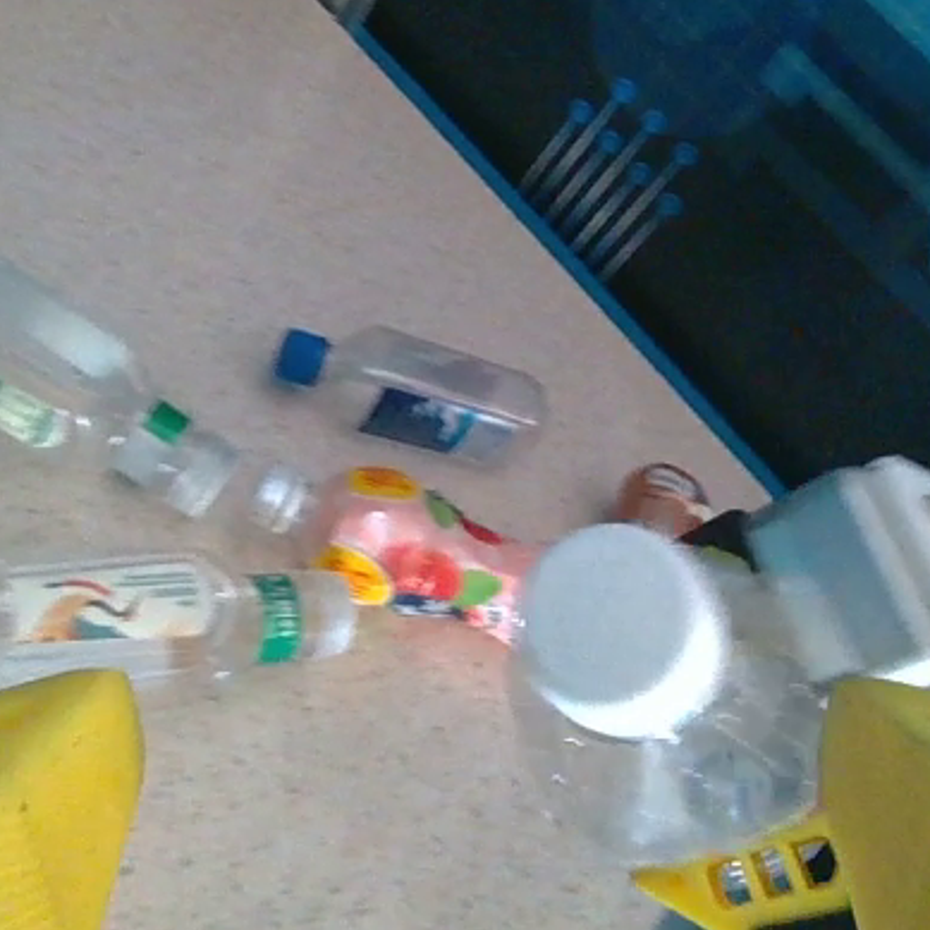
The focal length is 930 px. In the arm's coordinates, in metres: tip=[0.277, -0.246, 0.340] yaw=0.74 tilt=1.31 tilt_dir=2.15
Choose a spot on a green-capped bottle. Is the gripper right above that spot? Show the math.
Green-capped bottle: pixel (156, 613)
Where the gripper would land: below the picture
Offset right in the picture ≈ 0.010 m
Offset up in the picture ≈ 0.153 m
Picture right, in the arm's axes = (cos(yaw), sin(yaw)) = (cos(0.74), sin(0.74)) = (0.738, 0.674)
Picture up, in the arm's axes = (-sin(yaw), cos(yaw)) = (-0.674, 0.738)
Move = offset right × picture right + offset up × picture up = 0.010 × (0.738, 0.674) + 0.153 × (-0.674, 0.738) = (-0.096, 0.120) m
New position = tip + move = (0.277, -0.246) + (-0.096, 0.120) = (0.181, -0.126) m
Length of the move = √((-0.096)² + 0.120²) = 0.154 m
Lined up (within 0.02 m)? 0.154 ≥ 0.02, so no
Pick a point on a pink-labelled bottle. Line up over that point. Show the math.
Pink-labelled bottle: pixel (419, 560)
Where the gripper would land: below the picture
Offset right in the picture ≈ 0.124 m
Offset up in the picture ≈ 0.219 m
Picture right, in the arm's axes = (cos(yaw), sin(yaw)) = (cos(0.74), sin(0.74)) = (0.738, 0.674)
Picture up, in the arm's axes = (-sin(yaw), cos(yaw)) = (-0.674, 0.738)
Move = offset right × picture right + offset up × picture up = 0.124 × (0.738, 0.674) + 0.219 × (-0.674, 0.738) = (-0.056, 0.245) m
New position = tip + move = (0.277, -0.246) + (-0.056, 0.245) = (0.221, -0.001) m
Length of the move = √((-0.056)² + 0.245²) = 0.251 m
Lined up to begin with (within 0.02 m)? 0.251 ≥ 0.02, so no
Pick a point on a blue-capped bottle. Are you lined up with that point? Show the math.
Blue-capped bottle: pixel (419, 388)
Where the gripper would land: below the picture
Offset right in the picture ≈ 0.118 m
Offset up in the picture ≈ 0.335 m
Picture right, in the arm's axes = (cos(yaw), sin(yaw)) = (cos(0.74), sin(0.74)) = (0.738, 0.674)
Picture up, in the arm's axes = (-sin(yaw), cos(yaw)) = (-0.674, 0.738)
Move = offset right × picture right + offset up × picture up = 0.118 × (0.738, 0.674) + 0.335 × (-0.674, 0.738) = (-0.139, 0.327) m
New position = tip + move = (0.277, -0.246) + (-0.139, 0.327) = (0.138, 0.081) m
Length of the move = √((-0.139)² + 0.327²) = 0.355 m
Lined up (within 0.02 m)? 0.355 ≥ 0.02, so no
